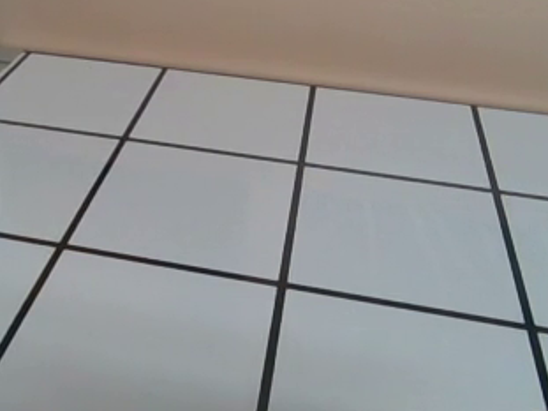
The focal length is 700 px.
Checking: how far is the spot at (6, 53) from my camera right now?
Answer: About 50.0 centimetres.
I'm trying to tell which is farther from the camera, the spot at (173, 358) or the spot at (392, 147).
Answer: Probably the spot at (392, 147).
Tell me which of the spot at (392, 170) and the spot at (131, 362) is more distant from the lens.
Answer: The spot at (392, 170) is further away.
